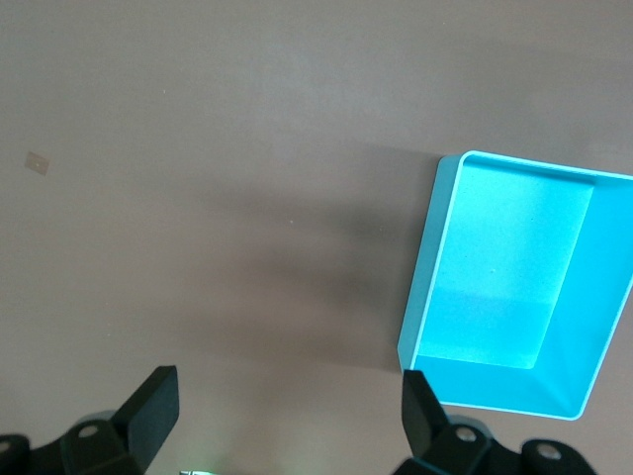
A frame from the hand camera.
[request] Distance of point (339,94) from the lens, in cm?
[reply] ~49.5 cm
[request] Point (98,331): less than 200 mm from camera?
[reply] no
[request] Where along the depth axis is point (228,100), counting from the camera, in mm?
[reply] ~496 mm
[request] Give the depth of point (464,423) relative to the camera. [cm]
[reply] ~10.7 cm
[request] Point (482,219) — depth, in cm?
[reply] ~53.6 cm
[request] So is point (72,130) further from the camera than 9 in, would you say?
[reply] yes
